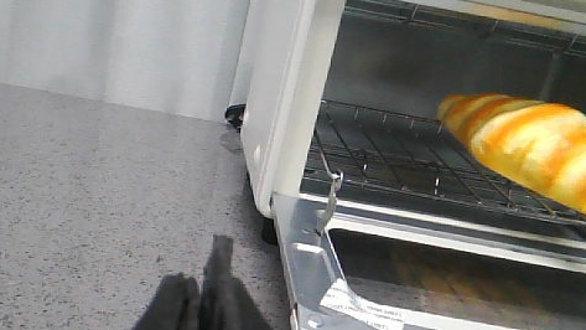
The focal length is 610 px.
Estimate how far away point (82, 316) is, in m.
0.303
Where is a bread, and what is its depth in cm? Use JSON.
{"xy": [542, 144], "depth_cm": 37.9}
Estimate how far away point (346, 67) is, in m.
0.602
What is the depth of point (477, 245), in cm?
39.2
